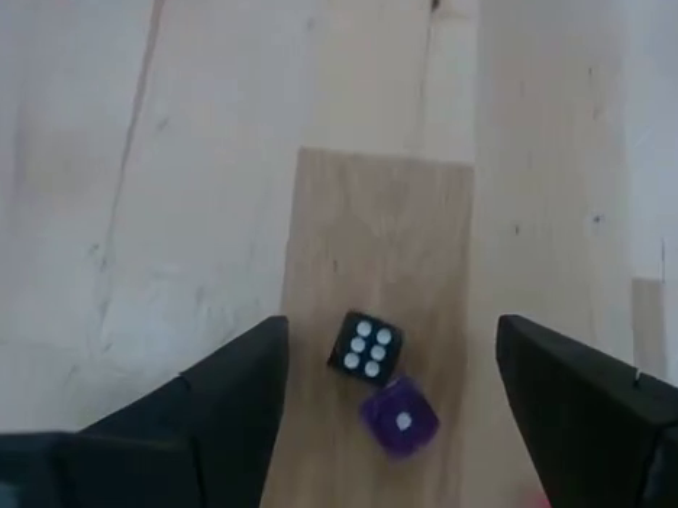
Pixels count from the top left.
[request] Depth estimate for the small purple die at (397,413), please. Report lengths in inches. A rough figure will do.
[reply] Somewhere near 4in.
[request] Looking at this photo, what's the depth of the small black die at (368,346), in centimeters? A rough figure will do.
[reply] Approximately 10cm.
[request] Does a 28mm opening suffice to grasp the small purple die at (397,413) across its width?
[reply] yep
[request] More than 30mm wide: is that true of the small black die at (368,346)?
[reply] nope
